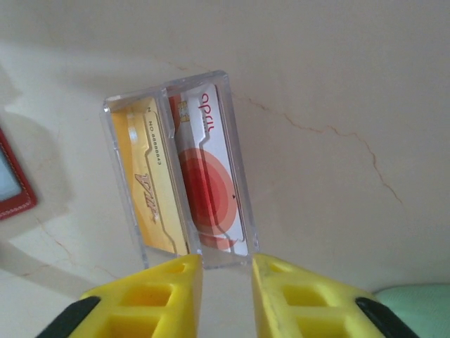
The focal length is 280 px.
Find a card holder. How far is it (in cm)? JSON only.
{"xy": [17, 197], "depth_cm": 18.9}
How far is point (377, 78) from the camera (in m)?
0.205
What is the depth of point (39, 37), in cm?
18.0
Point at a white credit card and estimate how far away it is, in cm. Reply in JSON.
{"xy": [200, 141], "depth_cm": 14.9}
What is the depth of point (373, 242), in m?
0.224
